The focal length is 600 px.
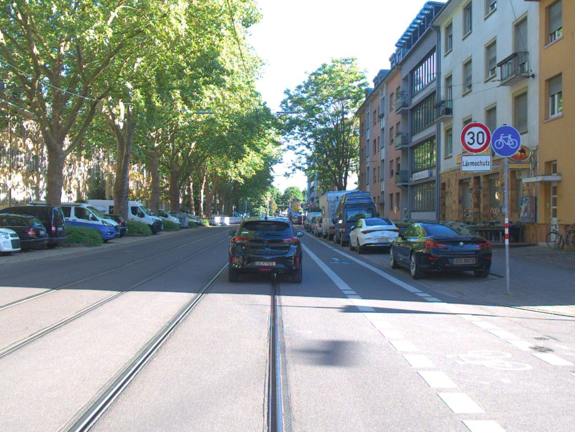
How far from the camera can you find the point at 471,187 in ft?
108

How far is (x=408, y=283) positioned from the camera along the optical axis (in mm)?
14047

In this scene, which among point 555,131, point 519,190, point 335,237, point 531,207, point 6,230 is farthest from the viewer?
point 335,237

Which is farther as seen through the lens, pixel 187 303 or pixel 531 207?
pixel 531 207

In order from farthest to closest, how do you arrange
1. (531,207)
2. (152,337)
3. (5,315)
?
(531,207), (5,315), (152,337)

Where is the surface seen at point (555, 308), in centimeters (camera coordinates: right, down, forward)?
(465, 153, 1051)

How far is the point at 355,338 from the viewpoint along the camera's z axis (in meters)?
7.66

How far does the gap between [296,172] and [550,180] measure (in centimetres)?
4670

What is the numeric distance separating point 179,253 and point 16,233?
6026 millimetres

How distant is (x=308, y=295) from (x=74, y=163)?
62.6 metres

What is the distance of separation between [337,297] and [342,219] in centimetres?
2044

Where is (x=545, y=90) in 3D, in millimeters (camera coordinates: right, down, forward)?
(10340, -4764, 24176)

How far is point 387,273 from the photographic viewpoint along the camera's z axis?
54.0 feet

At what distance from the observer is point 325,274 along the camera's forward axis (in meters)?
15.8

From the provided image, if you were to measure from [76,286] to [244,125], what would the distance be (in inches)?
1763

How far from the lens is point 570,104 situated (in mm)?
22116

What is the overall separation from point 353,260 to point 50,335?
45.8 feet

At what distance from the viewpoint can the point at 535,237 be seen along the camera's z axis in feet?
82.3

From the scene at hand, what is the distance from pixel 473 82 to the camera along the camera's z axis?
32857 mm

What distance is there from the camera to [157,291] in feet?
39.1

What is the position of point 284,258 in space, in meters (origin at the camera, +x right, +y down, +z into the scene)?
(-0.08, 0.87, 12.98)

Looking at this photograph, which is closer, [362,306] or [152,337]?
[152,337]

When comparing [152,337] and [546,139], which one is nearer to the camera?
[152,337]
